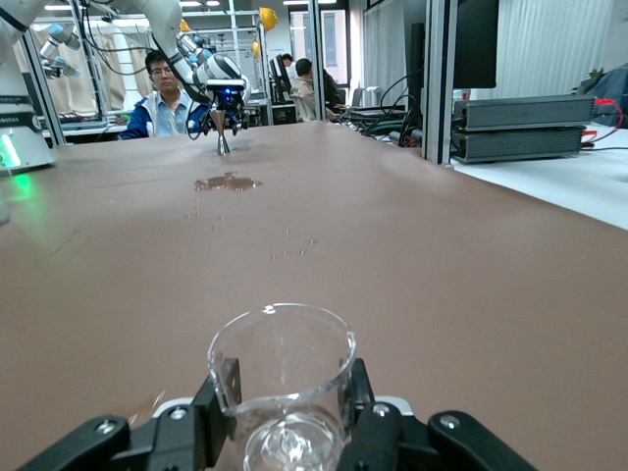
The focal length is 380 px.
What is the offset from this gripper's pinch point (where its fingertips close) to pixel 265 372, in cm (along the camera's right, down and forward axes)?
(-1.2, 0.0, 0.3)

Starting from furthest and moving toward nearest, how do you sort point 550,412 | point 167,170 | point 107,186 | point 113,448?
1. point 167,170
2. point 107,186
3. point 550,412
4. point 113,448

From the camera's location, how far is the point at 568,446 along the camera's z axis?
17.7 cm

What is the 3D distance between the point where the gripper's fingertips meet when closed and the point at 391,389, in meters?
0.083

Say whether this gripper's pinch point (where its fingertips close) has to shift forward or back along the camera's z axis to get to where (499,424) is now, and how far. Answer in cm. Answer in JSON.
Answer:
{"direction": "forward", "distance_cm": 2.7}

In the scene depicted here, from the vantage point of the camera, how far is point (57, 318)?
315 millimetres

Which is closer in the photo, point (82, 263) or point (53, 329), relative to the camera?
point (53, 329)

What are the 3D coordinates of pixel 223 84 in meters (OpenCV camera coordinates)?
(-0.260, -0.425, 1.056)

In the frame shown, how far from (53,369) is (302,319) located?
201mm

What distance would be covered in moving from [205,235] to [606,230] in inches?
18.02

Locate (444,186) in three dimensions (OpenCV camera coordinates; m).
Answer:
(0.203, -0.080, 0.604)

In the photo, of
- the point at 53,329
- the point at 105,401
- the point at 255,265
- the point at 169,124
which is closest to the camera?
the point at 105,401

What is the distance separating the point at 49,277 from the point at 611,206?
67.9 centimetres

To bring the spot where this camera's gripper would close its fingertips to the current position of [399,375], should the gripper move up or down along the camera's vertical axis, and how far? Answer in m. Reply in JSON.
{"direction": "down", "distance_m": 0.024}

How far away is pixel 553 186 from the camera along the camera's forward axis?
599mm

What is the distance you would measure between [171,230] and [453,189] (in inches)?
16.42

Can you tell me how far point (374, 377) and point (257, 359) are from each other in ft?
0.310

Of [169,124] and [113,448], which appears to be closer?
[113,448]

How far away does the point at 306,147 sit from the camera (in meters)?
1.085

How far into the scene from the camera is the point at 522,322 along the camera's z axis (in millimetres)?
267

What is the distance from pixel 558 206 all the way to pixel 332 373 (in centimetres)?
44.8

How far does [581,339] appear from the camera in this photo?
0.809ft

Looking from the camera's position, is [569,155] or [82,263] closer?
[82,263]

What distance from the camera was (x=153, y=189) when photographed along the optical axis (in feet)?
2.383

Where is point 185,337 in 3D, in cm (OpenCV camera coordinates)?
(-9.6, 7.4, 27.9)

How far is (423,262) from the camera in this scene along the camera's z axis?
1.197 feet

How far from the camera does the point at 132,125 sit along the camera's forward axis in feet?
7.569
